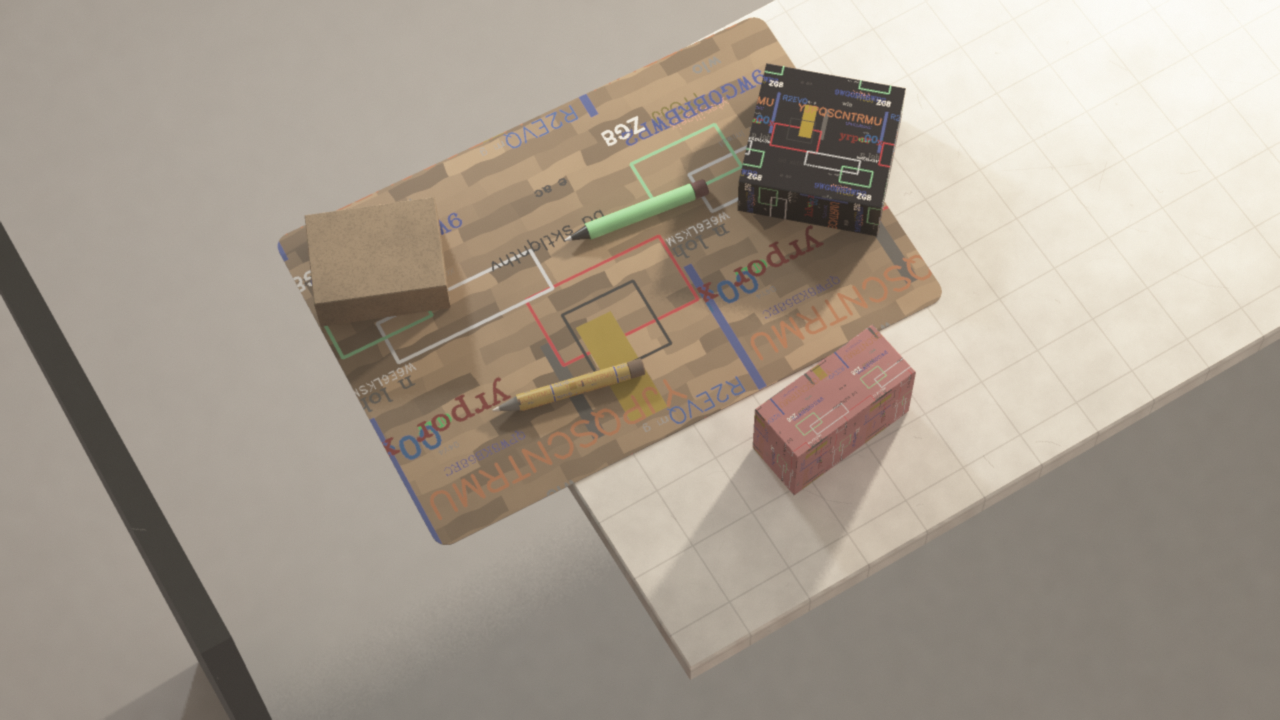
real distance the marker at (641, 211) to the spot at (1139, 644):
97 centimetres
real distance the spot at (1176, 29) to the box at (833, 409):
53 centimetres
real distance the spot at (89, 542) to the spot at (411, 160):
61 centimetres
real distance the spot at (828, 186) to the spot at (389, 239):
38 centimetres
